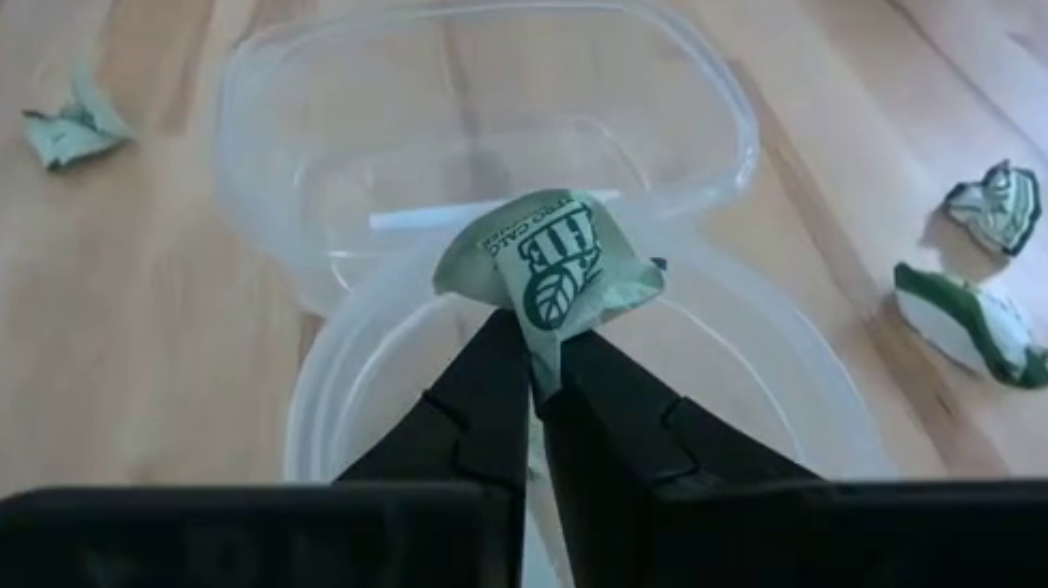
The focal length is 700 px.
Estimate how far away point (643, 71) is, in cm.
28.3
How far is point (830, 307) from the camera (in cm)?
21.1
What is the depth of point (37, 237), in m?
0.213
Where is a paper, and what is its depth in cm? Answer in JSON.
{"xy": [540, 260], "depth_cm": 9.9}
